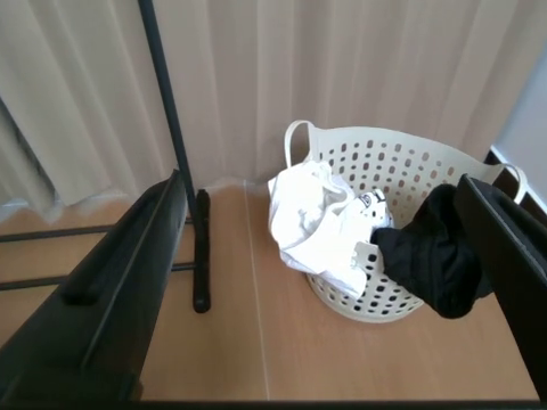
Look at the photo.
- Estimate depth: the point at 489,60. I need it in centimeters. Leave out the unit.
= 99.3
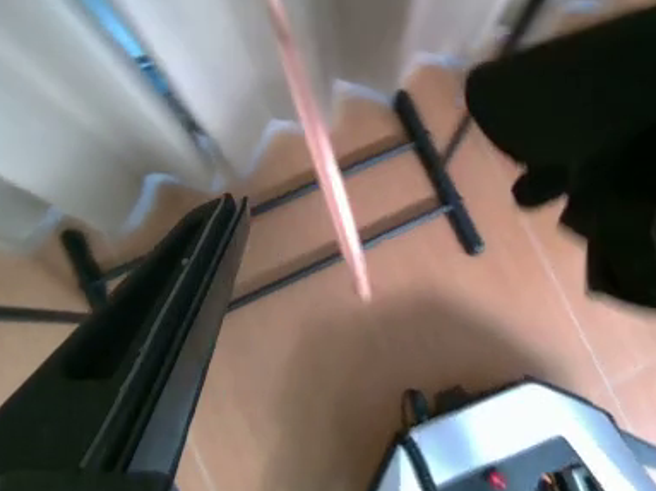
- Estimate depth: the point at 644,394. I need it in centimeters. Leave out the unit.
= 115.0
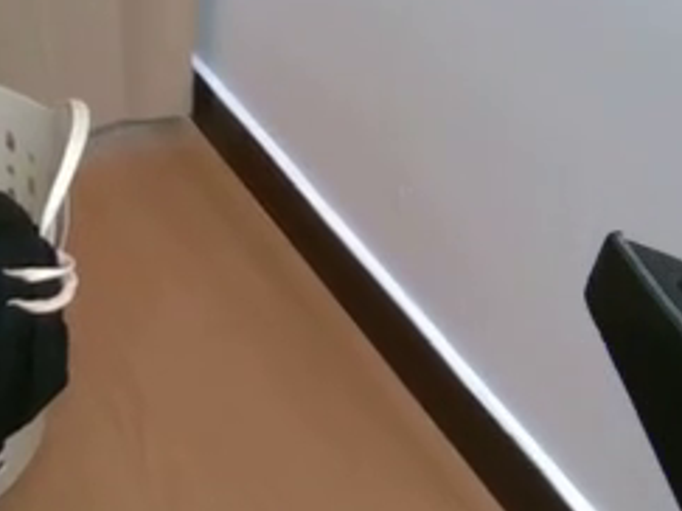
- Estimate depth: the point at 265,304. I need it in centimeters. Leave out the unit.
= 113.3
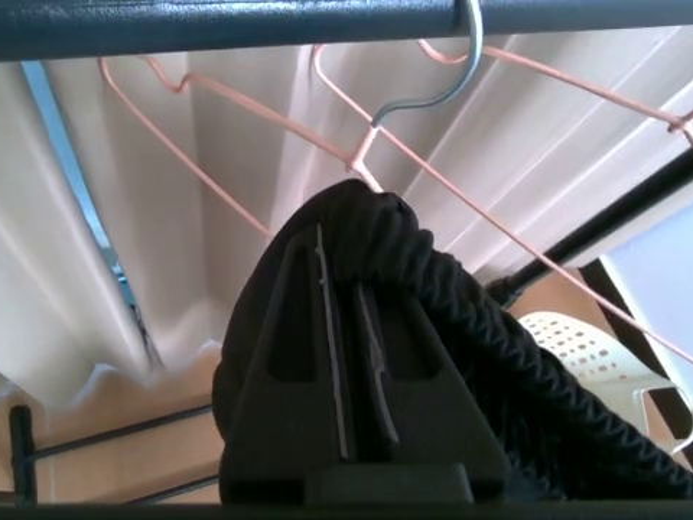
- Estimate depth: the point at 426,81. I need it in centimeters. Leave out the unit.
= 54.2
